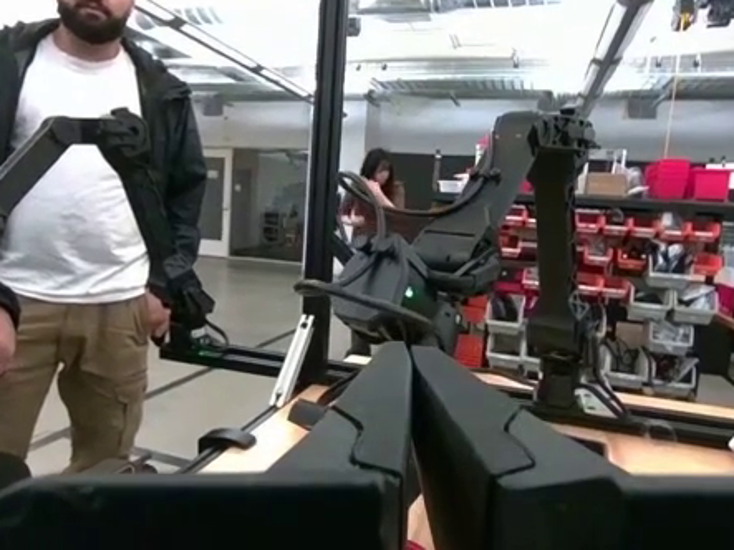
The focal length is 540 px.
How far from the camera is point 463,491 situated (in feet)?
0.228

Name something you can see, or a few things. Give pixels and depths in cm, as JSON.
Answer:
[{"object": "table", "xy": [666, 453], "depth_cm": 65.3}]

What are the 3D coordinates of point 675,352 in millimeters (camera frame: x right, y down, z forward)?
(1204, 301, 2114)

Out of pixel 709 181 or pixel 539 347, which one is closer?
pixel 539 347

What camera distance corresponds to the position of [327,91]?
78.0cm

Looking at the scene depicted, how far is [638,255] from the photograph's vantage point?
7.086ft

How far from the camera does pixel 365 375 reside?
88mm

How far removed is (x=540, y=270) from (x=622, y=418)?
0.226 m

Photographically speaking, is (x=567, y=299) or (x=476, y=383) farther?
(x=567, y=299)

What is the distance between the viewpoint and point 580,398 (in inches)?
29.58

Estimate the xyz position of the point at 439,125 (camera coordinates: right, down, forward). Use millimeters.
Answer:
(616, -1274, 4557)

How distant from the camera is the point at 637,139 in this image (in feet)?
13.504

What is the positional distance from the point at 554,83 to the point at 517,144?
14.144 ft

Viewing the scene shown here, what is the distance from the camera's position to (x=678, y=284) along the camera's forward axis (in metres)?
2.103

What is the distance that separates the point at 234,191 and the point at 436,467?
5.066 meters

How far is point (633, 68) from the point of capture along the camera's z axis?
4114mm

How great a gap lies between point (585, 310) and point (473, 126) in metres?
4.049

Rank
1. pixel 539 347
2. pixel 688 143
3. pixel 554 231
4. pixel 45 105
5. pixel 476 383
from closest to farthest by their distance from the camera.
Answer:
pixel 476 383 → pixel 554 231 → pixel 539 347 → pixel 45 105 → pixel 688 143
